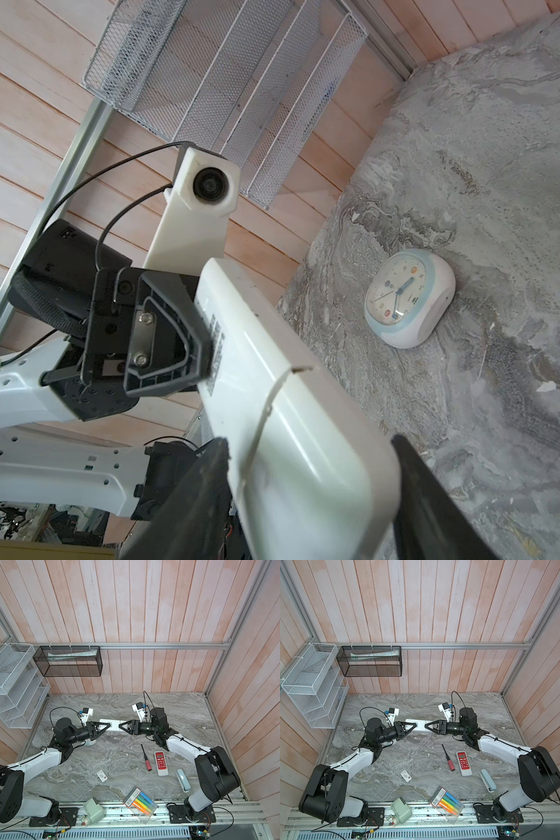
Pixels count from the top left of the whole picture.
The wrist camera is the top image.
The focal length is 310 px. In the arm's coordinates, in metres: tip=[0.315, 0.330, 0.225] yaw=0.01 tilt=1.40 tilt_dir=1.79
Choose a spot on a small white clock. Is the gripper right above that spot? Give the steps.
Small white clock: pixel (409, 298)
Spot straight below the gripper: (303, 453)
Offset right in the picture ≈ -0.036 m, ignoring height (the point only appears right of the landing spot because of the viewpoint)
Offset up in the picture ≈ 0.186 m
Picture right, in the arm's axes = (cos(yaw), sin(yaw)) = (cos(0.01), sin(0.01)) = (1.000, 0.010)
Picture up, in the arm's axes = (-sin(yaw), cos(yaw)) = (-0.010, 1.000)
Move = offset right × picture right + offset up × picture up = -0.036 × (1.000, 0.010) + 0.186 × (-0.010, 1.000) = (-0.038, 0.186) m
New position = tip + move = (0.315, 0.330) + (-0.038, 0.186) = (0.277, 0.516) m
Length of the move = √((-0.038)² + 0.186²) = 0.190 m
Lined up (within 0.02 m)? 0.190 ≥ 0.02, so no
